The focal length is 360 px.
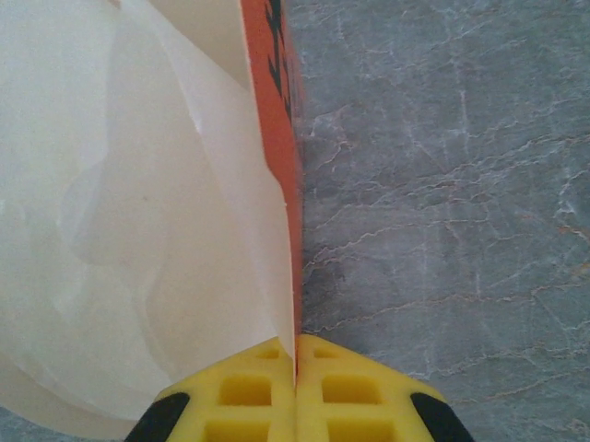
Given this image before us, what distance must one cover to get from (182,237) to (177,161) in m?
0.04

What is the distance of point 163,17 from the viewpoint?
0.613 feet

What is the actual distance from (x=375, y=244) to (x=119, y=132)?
13.9cm

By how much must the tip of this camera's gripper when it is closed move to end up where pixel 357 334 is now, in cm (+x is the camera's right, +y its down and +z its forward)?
(2.7, 1.9, 7.3)

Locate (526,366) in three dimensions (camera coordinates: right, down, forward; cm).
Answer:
(10.4, 6.8, 16.2)

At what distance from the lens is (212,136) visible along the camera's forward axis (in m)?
0.18

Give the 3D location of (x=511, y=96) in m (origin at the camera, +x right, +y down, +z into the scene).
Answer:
(0.106, -0.061, 0.179)

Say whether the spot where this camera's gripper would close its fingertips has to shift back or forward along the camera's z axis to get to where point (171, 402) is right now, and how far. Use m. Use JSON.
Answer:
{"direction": "back", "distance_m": 0.033}

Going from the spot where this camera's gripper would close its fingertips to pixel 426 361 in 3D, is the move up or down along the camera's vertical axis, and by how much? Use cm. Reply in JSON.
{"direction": "down", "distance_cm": 3.1}

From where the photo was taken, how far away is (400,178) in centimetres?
17.5

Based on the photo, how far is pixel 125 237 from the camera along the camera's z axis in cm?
17.3

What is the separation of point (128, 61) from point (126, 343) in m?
0.14

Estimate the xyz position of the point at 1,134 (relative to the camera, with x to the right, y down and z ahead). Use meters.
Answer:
(-0.153, -0.043, 0.183)

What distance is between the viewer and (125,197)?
176mm

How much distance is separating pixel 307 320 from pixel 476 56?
15.7cm

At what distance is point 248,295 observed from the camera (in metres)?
0.16

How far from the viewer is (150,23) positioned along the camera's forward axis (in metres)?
0.19

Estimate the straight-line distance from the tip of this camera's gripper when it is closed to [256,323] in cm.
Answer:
7.2

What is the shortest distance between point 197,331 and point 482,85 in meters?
0.18

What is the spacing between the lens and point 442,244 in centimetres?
17.0

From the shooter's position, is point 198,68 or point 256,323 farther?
point 198,68

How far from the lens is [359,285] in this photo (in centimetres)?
16.9

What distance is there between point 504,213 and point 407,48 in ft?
0.31

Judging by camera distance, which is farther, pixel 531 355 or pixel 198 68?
pixel 198 68
